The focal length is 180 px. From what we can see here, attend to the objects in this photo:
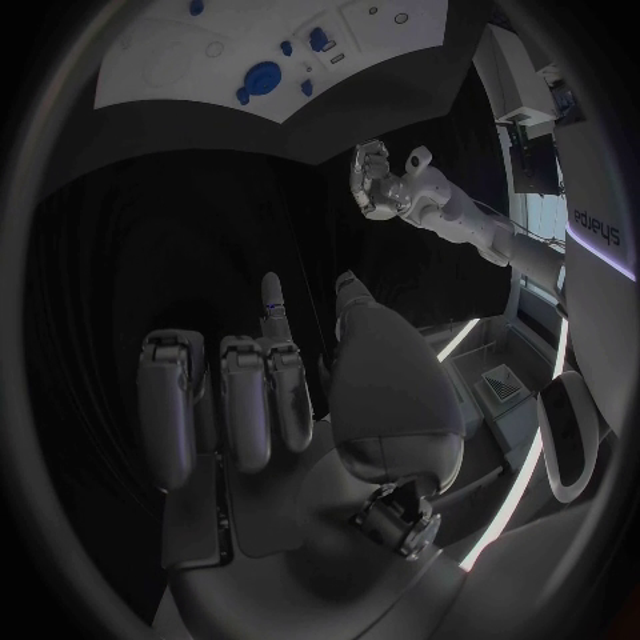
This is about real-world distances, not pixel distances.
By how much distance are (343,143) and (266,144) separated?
1.101ft

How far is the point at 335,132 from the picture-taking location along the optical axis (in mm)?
463

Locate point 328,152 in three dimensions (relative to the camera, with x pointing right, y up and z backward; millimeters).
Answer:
(55, 558, -625)

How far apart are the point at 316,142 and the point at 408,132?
440mm

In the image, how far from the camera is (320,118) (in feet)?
1.185

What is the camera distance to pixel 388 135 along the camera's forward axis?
1.863 feet

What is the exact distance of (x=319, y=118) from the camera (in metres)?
0.359

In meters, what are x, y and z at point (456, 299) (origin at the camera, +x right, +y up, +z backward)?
(1.056, 0.118, -1.094)

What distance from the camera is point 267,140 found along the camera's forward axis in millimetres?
386

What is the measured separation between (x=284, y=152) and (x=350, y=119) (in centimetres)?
23.0

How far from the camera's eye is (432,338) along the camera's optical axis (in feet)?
7.901

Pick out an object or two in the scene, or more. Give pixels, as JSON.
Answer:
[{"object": "board", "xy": [159, 68]}]

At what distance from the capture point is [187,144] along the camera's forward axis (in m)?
0.240

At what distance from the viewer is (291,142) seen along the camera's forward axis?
442mm
